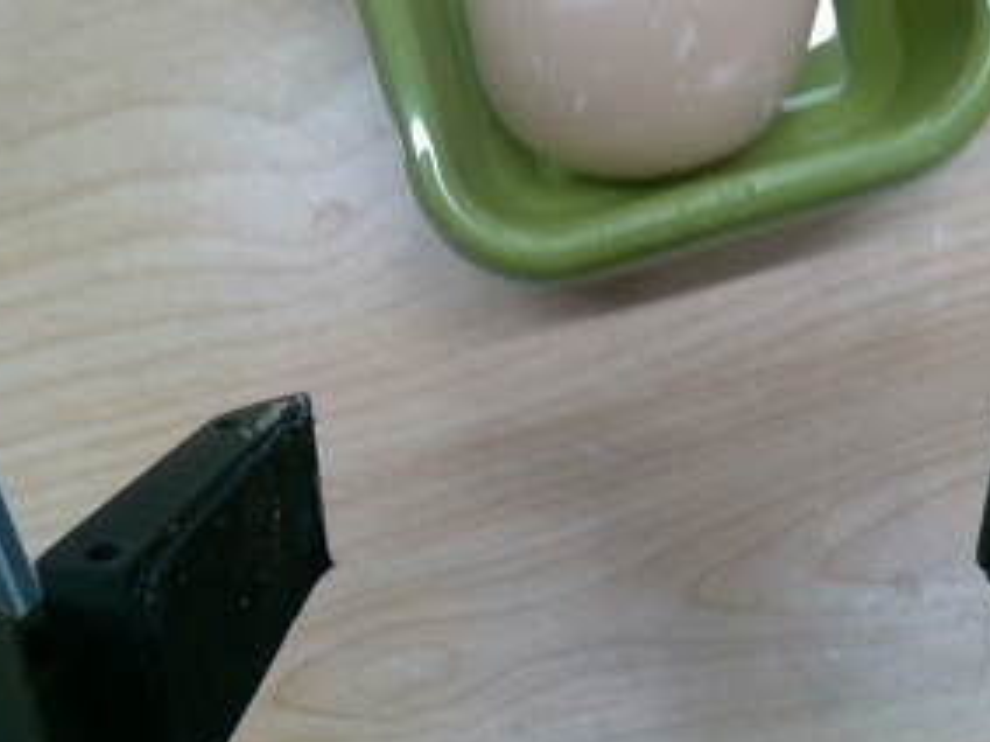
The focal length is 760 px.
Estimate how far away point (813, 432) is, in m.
0.15
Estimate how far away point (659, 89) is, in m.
0.11
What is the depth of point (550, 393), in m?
0.16
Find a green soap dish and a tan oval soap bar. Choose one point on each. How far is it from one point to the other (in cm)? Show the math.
Green soap dish: pixel (673, 215), depth ~ 11.5 cm
Tan oval soap bar: pixel (638, 85), depth ~ 11.3 cm
Difference in the image plane ~ 2.0 cm
Depth difference = 11.5 - 11.3 = 0.2 cm
Straight-line distance = sqrt(difference in the image plane**2 + depth difference**2) = sqrt(2.0**2 + 0.2**2) = 2.0 cm
